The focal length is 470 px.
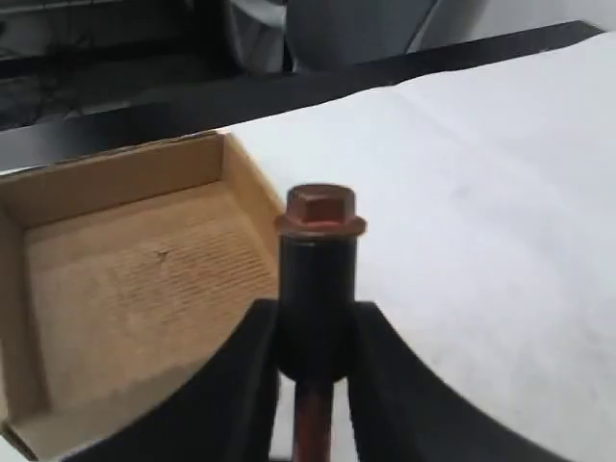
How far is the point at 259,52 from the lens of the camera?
1667mm

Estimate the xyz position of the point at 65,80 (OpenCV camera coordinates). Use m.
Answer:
(-0.947, -0.507, 1.871)

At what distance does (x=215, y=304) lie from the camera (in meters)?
0.277

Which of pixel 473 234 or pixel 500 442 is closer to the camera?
pixel 500 442

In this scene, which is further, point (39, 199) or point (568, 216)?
point (568, 216)

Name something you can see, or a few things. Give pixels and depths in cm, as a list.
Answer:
- copper bolt [320,210]: 10.4 cm
- open cardboard box [125,279]: 28.7 cm
- black sleeve [316,289]: 10.1 cm

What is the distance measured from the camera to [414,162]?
404 mm

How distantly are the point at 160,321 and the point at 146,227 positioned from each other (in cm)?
7.9

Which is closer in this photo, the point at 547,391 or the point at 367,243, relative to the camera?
the point at 547,391

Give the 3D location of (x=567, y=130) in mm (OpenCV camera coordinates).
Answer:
(248, -77, 460)

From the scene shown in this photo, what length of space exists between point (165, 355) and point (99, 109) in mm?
1689

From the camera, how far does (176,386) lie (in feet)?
0.710

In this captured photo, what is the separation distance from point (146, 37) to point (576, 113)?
77.28 inches

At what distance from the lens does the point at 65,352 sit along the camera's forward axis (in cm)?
24.9

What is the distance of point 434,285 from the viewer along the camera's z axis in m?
0.302

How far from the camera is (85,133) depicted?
40.3 centimetres

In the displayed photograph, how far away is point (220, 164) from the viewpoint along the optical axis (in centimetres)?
34.7

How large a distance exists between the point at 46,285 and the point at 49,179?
0.066m
